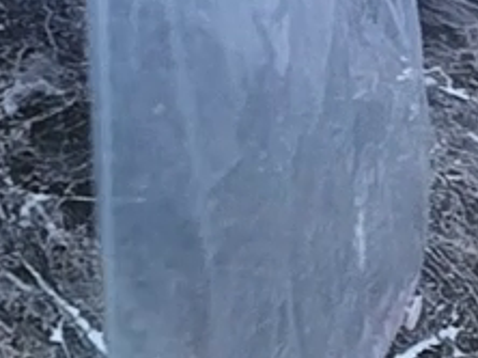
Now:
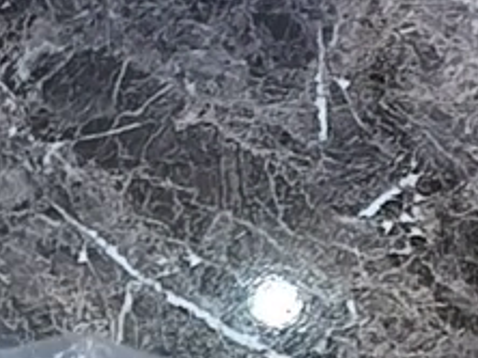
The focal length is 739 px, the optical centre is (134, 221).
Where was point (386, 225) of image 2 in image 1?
out of view
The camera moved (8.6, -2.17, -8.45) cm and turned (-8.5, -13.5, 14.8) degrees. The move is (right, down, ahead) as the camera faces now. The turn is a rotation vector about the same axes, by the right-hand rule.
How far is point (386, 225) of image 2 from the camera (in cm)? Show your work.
Same point in image 1: out of view, so can't triangulate
Estimated depth ≈ 37.6 cm
